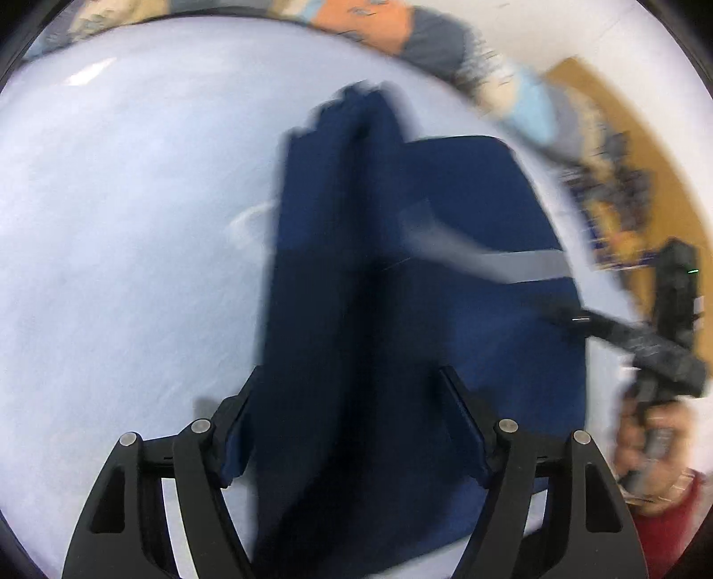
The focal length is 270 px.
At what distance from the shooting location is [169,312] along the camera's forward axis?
4.90 inches

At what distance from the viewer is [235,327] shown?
0.137m

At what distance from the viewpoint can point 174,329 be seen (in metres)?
0.123

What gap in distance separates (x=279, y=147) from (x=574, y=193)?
2.243ft

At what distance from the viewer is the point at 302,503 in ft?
0.313

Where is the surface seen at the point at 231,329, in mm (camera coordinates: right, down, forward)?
(-65, 16, 136)

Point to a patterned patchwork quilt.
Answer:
(512, 84)

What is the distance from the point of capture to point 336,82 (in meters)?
0.266

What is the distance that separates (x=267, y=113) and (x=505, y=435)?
0.914 ft

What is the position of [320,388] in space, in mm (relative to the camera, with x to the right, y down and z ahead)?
(-16, 42, 124)

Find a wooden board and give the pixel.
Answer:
[659, 147]

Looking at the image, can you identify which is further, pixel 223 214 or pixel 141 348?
pixel 223 214

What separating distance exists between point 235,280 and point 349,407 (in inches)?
3.60

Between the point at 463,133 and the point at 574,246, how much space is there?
289 millimetres

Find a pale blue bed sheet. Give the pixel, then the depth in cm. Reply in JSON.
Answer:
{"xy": [133, 249], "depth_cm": 12.4}

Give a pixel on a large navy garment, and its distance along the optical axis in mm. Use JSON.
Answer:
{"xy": [468, 214], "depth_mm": 190}

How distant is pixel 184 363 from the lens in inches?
4.72

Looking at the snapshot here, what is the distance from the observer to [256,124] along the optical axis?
0.191m

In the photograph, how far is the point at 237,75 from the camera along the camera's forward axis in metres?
0.209

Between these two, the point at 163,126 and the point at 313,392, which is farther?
the point at 163,126

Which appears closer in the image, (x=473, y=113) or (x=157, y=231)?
(x=157, y=231)
